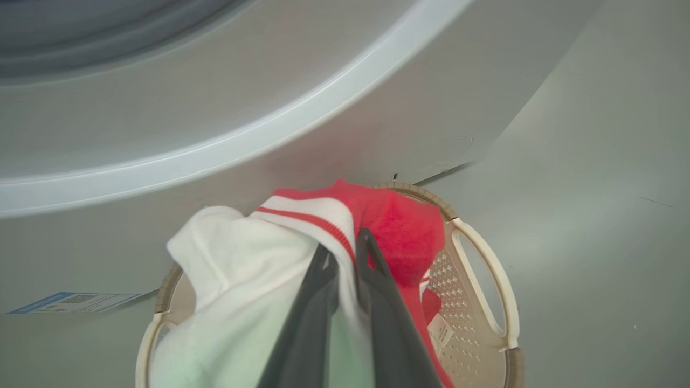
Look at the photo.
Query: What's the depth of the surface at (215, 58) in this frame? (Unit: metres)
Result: 0.141 metres
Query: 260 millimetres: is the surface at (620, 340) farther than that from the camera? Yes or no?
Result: yes
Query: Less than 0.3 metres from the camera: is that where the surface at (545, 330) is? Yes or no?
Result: no
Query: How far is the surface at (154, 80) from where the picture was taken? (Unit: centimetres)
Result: 13.7 centimetres
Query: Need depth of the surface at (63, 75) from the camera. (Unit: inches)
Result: 4.7 inches
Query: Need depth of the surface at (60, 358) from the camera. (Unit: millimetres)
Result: 280 millimetres
